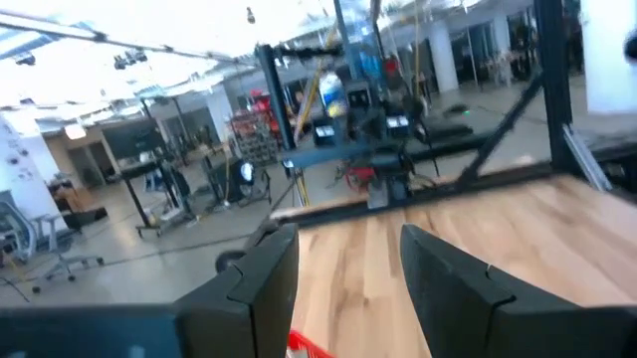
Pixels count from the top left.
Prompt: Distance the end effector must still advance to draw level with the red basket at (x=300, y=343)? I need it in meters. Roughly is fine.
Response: about 0.18 meters

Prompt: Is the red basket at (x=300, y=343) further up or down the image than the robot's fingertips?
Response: down

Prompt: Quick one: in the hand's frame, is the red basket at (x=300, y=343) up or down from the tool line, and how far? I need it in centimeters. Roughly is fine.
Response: down 24 centimeters

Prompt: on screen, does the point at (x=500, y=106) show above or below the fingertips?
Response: above

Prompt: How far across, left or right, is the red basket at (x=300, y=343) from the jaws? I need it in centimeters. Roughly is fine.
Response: left 3 centimeters

